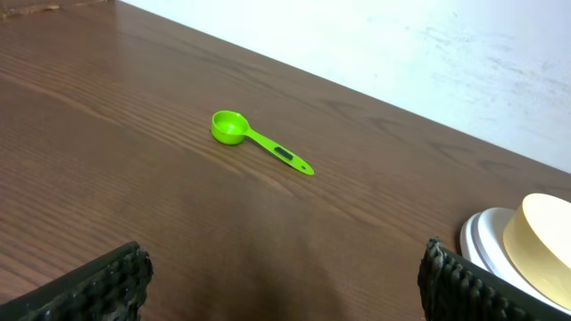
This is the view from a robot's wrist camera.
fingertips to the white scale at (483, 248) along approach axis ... 155 mm
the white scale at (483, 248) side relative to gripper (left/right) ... right
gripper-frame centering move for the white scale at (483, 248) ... 200 mm right; 138 mm down
